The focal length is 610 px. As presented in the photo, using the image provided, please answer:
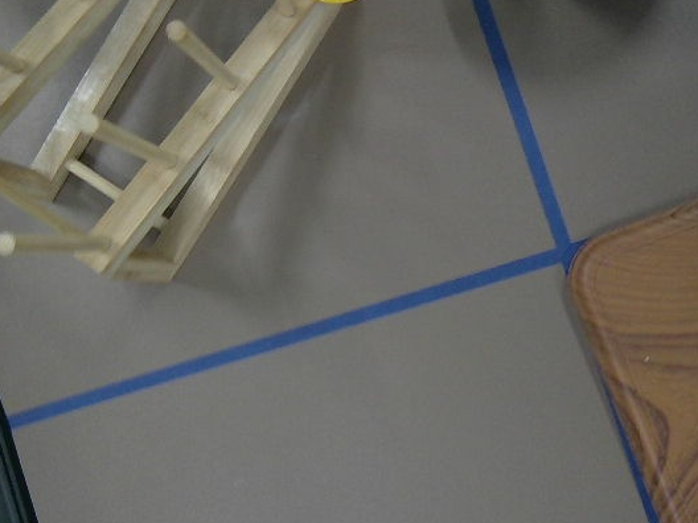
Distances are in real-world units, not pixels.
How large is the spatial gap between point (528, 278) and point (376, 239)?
0.10 meters

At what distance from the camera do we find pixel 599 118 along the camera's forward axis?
0.39m

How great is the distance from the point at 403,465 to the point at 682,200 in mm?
245

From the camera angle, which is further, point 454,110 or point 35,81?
point 454,110

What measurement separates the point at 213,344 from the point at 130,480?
0.11m

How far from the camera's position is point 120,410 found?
426 millimetres

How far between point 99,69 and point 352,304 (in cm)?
22.9

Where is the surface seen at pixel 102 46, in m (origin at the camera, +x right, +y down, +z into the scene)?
(-0.164, -0.143, 0.415)

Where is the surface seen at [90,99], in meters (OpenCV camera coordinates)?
(-0.171, -0.108, 0.415)

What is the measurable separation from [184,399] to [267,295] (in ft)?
0.30

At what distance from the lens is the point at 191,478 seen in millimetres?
418

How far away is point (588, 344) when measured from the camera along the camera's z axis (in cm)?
38.4

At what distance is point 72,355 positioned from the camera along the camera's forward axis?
0.43 m

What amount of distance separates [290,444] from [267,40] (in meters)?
0.26

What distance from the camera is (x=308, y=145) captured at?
41.2 centimetres

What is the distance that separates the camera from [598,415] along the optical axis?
0.38m

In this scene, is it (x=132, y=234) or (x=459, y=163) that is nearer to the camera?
(x=132, y=234)

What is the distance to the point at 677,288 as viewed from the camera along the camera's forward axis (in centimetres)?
36.8

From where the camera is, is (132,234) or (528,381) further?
(528,381)

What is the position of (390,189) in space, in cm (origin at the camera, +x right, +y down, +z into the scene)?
(2.7, -4.7, 40.4)

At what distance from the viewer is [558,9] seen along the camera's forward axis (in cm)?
39.3

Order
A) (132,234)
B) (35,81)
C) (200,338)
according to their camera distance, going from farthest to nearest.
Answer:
(200,338) → (35,81) → (132,234)

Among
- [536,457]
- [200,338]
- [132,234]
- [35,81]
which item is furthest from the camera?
[200,338]
